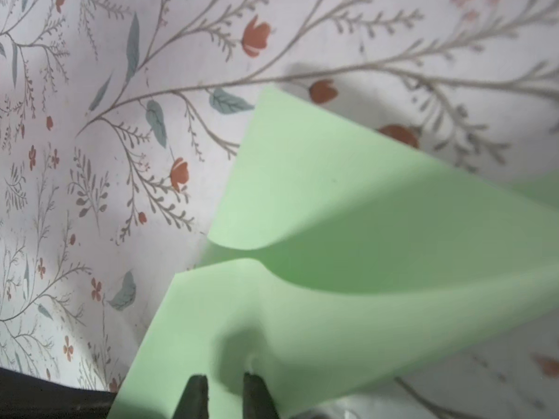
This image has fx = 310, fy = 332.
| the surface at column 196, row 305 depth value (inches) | 4 |
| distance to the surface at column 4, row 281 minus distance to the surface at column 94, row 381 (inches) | 4 |
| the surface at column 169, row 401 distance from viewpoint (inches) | 4 |
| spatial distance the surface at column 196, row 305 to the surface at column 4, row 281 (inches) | 10 |
